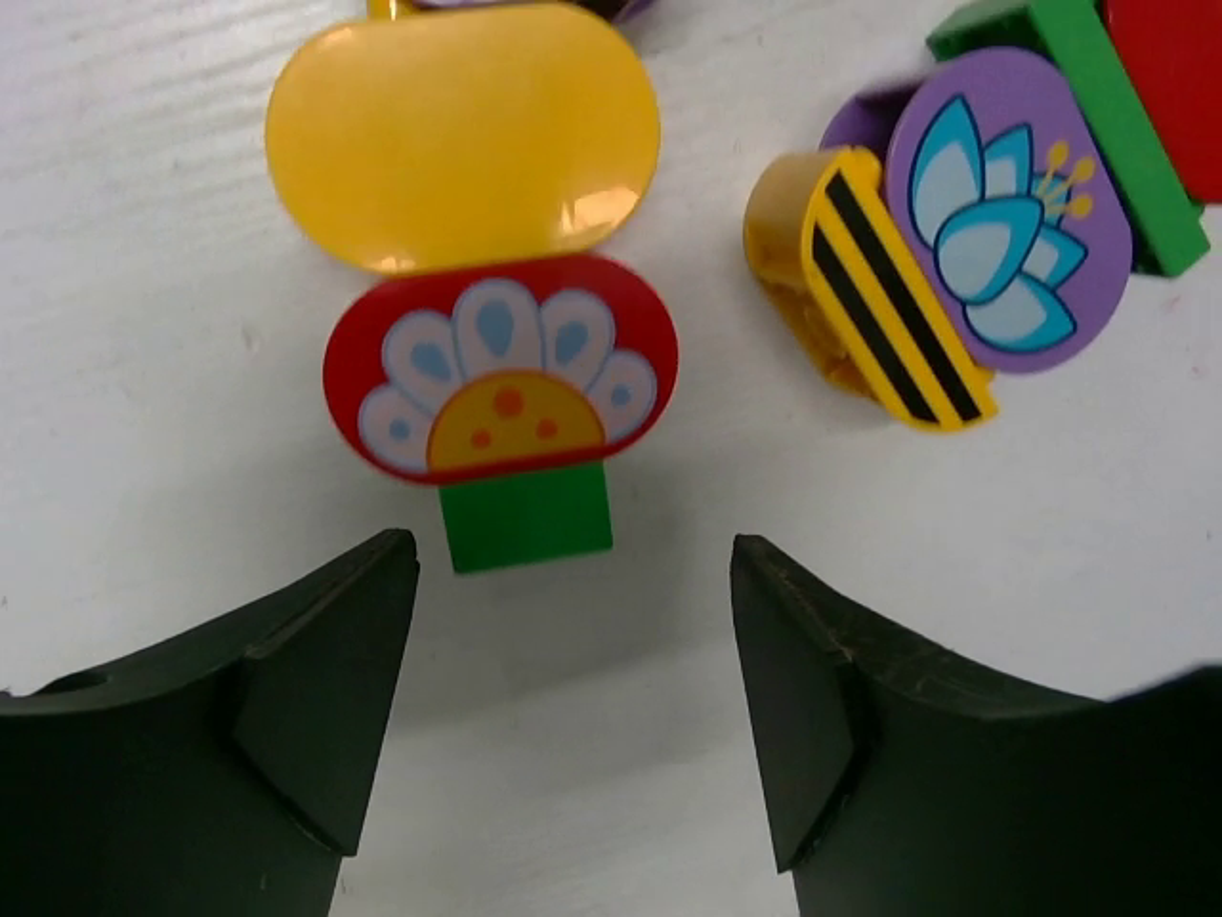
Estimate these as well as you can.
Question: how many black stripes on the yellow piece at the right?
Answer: There are two black stripes on it.

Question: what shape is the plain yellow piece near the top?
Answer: It's a rounded oblong, like a wide oval.

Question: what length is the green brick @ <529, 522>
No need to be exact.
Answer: Probably 31 mm.

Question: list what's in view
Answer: Colourful toy pieces in yellow, red, green and purple, some with flower prints and one striped, on a pale surface, plus two dark gripper fingers.

